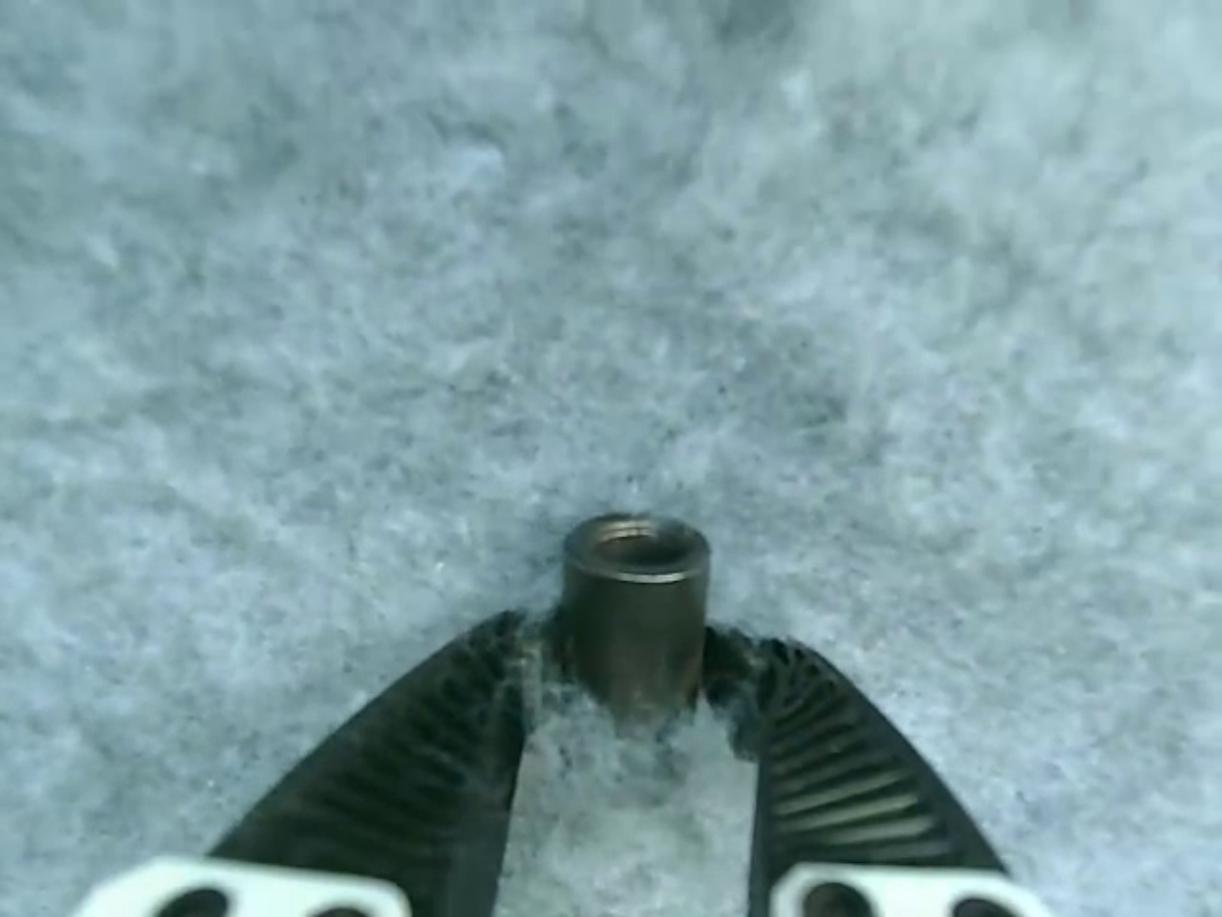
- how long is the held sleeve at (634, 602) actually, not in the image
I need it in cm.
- 2.7 cm
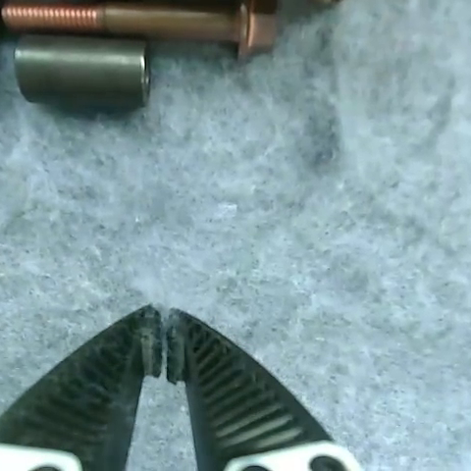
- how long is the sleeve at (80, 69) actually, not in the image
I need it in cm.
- 3.6 cm
